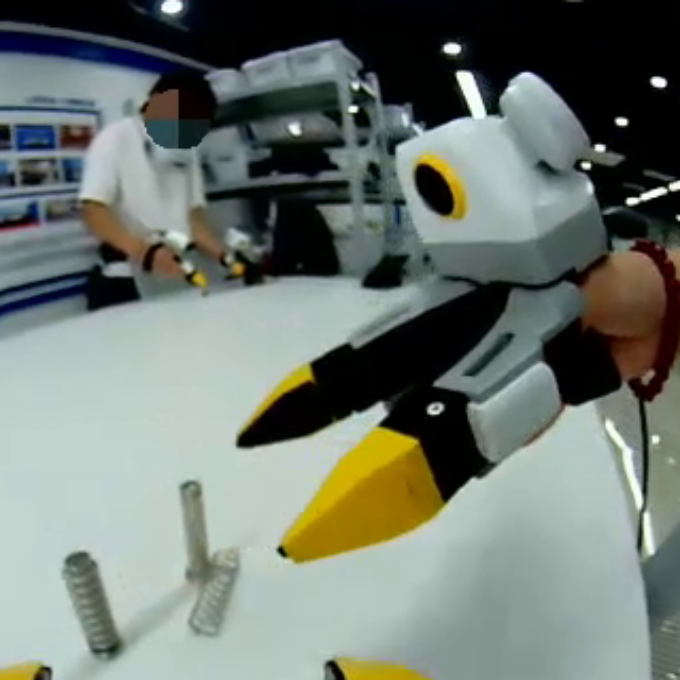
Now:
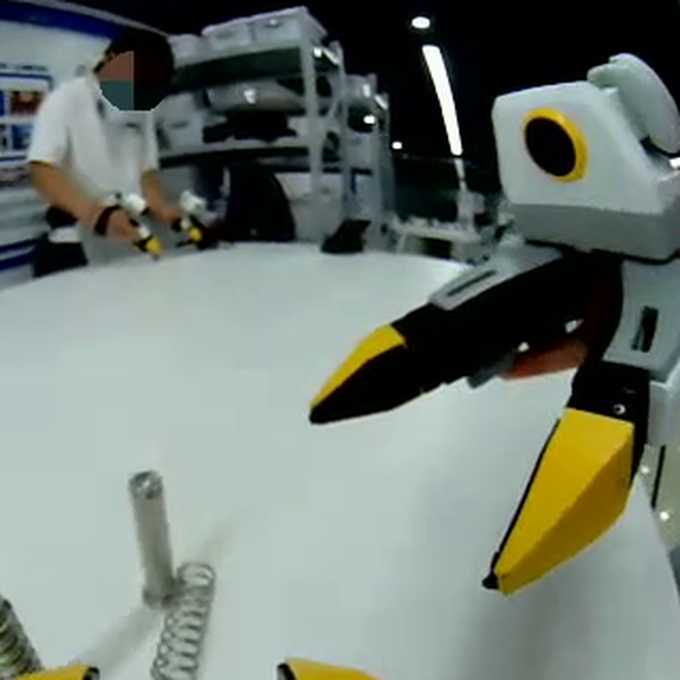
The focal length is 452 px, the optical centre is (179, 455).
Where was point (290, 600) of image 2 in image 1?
[295, 580]
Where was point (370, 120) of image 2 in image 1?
hidden
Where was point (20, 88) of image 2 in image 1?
[69, 122]
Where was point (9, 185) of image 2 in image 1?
[62, 218]
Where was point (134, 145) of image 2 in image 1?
[181, 183]
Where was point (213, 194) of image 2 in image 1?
[260, 227]
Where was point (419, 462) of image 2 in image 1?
hidden
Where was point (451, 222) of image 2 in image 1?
hidden
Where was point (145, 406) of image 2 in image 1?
[193, 434]
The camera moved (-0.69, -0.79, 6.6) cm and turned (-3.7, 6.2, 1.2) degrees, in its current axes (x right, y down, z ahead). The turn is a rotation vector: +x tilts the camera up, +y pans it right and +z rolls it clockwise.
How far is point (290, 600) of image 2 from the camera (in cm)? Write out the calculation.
In image 1: (295, 580)
Lens distortion: too large to triangulate
Depth ≈ 17.3 cm
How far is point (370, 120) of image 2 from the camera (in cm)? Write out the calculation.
In image 1: hidden, so can't triangulate
Depth ≈ 249.3 cm
